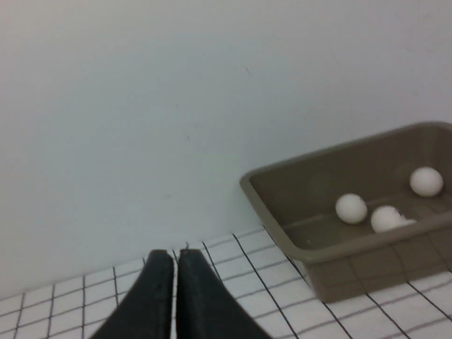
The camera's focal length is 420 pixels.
The table tennis ball at (351, 207) lies at roughly 56.6cm from the camera.
To grasp the table tennis ball at (351, 207), the gripper must open about 3.8cm.
